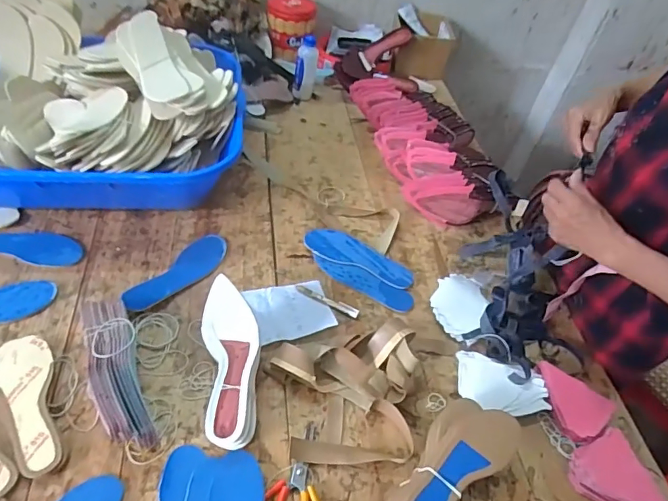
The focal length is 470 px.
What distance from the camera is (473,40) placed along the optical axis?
1819mm

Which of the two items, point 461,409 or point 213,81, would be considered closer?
point 461,409

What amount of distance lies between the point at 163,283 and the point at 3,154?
0.36 meters

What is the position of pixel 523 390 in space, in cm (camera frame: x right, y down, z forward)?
(32.7, 24.3, 81.4)

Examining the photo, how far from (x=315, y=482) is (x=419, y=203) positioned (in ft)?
2.17

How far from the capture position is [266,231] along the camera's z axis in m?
1.03

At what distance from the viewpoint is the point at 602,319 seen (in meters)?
0.85

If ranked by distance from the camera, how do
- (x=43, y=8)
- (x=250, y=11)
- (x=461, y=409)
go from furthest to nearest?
(x=250, y=11)
(x=43, y=8)
(x=461, y=409)

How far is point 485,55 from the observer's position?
73.51 inches

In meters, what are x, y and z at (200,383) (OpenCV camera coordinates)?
(-0.221, 0.221, 0.781)

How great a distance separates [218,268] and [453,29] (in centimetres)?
126.7

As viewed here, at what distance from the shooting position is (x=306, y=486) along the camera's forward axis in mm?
685

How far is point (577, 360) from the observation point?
2.910ft

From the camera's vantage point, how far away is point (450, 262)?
103.8cm

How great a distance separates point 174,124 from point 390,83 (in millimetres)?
649

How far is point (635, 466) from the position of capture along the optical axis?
2.419 ft

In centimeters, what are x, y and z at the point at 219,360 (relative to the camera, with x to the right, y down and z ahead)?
(-17.8, 17.2, 73.6)

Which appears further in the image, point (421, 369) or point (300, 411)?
point (421, 369)

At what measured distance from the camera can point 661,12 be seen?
1581 mm

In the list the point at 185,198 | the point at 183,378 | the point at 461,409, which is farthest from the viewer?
the point at 185,198

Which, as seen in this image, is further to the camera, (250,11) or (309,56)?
(250,11)

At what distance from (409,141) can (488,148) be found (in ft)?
3.87

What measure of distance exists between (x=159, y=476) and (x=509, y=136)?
1.95m
